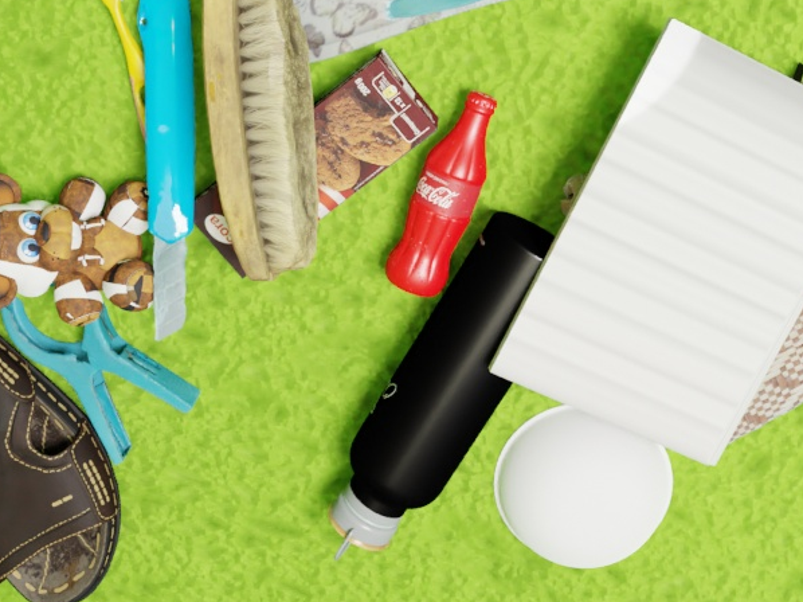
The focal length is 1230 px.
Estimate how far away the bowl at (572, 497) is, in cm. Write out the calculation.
Edge pixels: (493, 487), (673, 487)
Real span parallel to the image plane ≈ 10.8 cm
Apparent span = 673 − 493 = 180 px
Distance from the camera = focal length × real span ÷ apparent span = 1230 × 10.8 ÷ 180 = 73.8 cm
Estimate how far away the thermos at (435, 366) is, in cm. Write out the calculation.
Edge pixels: (540, 228), (338, 557)
Real span parallel to the image plane ≈ 22.5 cm
Apparent span = √((540 − 338)² + (557 − 228)²) = 386 px
Distance from the camera = focal length × real span ÷ apparent span = 1230 × 22.5 ÷ 386 = 71.7 cm
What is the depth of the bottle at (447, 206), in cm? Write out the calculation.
Edge pixels: (485, 93), (410, 294)
Real span parallel to the image plane ≈ 12.1 cm
Apparent span = √((485 − 410)² + (294 − 93)²) = 215 px
Distance from the camera = focal length × real span ÷ apparent span = 1230 × 12.1 ÷ 215 = 69.2 cm
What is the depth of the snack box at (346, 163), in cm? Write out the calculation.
Edge pixels: (213, 244), (412, 86)
Real span parallel to the image plane ≈ 14.4 cm
Apparent span = √((412 − 213)² + (244 − 86)²) = 254 px
Distance from the camera = focal length × real span ÷ apparent span = 1230 × 14.4 ÷ 254 = 69.7 cm
